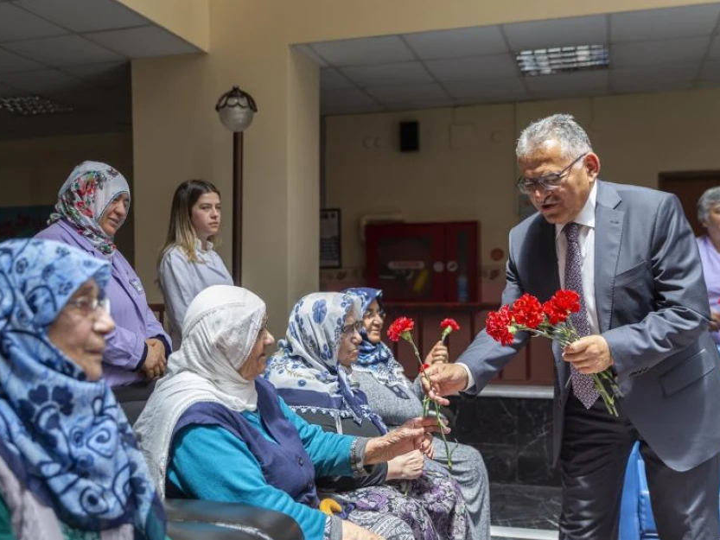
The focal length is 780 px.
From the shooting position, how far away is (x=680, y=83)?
605 cm

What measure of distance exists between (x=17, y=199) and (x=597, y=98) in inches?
217

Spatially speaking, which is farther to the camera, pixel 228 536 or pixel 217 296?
pixel 217 296

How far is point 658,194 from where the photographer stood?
203cm

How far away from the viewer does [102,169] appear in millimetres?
3086

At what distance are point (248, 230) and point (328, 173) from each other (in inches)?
91.9

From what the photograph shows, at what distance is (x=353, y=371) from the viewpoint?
3379 mm

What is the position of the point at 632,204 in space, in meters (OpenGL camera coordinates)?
(0.70, 0.17, -2.03)

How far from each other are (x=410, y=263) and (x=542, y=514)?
10.4 feet

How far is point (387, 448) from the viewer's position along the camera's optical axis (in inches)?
91.8

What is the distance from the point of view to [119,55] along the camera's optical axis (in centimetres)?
494

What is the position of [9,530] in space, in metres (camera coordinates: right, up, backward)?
(-0.54, -0.40, -1.19)

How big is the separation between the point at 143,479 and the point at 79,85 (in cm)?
480

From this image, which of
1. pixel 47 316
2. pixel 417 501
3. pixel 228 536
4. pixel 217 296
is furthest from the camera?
pixel 417 501

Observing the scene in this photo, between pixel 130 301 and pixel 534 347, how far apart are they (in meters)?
4.20

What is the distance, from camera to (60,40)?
14.9ft

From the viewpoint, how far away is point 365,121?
6.97m

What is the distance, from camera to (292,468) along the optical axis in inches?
82.2

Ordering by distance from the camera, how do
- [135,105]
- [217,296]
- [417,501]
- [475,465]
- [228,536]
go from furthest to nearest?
[135,105]
[475,465]
[417,501]
[217,296]
[228,536]

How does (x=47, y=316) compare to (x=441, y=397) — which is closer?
(x=47, y=316)

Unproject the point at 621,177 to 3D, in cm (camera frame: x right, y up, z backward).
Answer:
(215, 76, -647)

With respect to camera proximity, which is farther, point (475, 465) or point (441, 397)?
point (475, 465)

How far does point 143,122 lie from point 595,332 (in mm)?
3832
